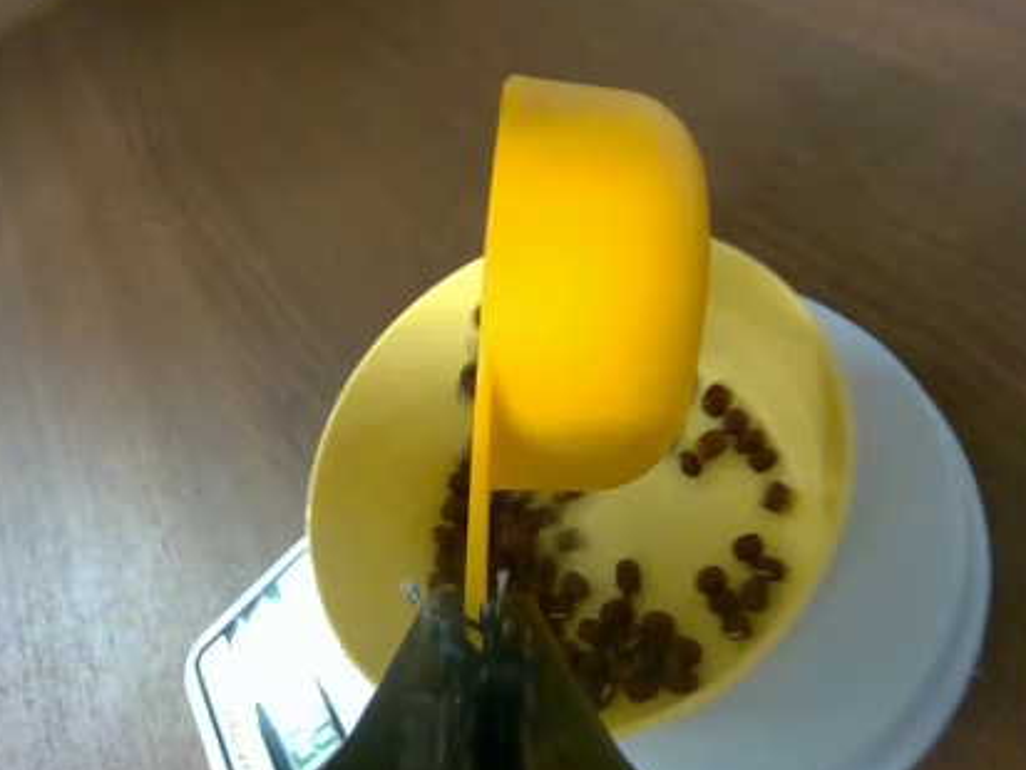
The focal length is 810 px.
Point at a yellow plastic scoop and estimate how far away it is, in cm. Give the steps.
Pixel: (594, 257)
Endpoints: (481, 345), (697, 359)
Span in the image = √((697 − 481)² + (359 − 345)²) = 216 px
Real span ≈ 3.0 cm
Depth = focal length × real span ÷ span in the image = 810 × 3.0 ÷ 216 = 11.2 cm
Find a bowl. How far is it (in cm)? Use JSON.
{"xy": [667, 522], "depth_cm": 19.6}
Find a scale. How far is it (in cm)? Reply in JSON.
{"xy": [838, 711], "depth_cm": 16.5}
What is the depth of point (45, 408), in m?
0.397
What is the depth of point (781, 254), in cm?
28.0
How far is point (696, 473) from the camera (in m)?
0.198
